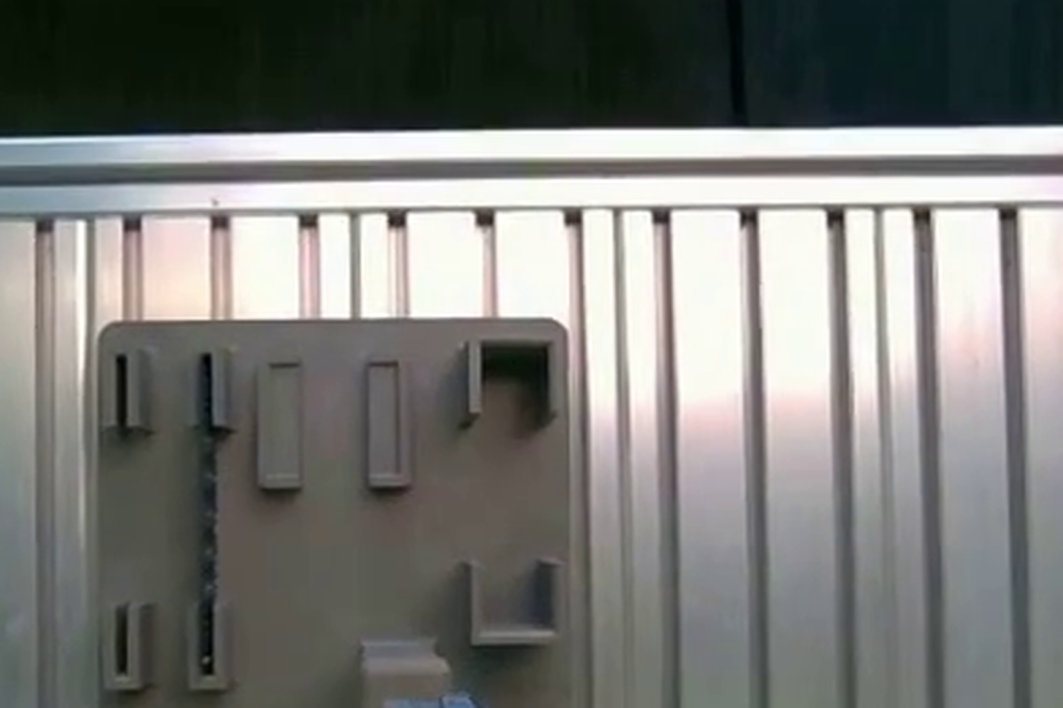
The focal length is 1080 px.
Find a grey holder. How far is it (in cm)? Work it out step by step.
Pixel: (337, 495)
Endpoints: (102, 571), (572, 565)
Span in pixels = √((572 - 102)² + (571 - 565)²) = 470 px
Actual span ≈ 20.2 cm
Depth = focal length · actual span / span in pixels = 1080 · 20.2 / 470 = 46.4 cm
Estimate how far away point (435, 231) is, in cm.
48.0
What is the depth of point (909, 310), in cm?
48.1
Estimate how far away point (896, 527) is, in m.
0.48
